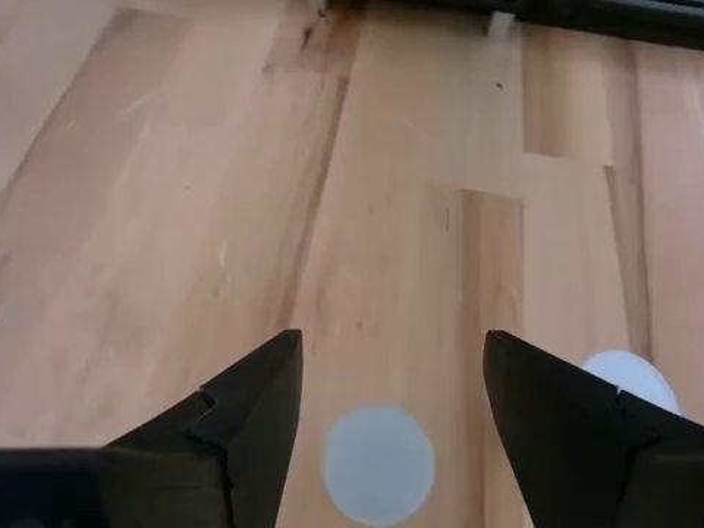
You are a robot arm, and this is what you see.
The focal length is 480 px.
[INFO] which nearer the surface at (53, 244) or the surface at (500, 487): The surface at (500, 487)
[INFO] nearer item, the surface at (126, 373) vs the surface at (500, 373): The surface at (500, 373)
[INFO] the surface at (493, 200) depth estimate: 22.1 cm
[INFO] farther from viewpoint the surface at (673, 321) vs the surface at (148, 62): The surface at (148, 62)
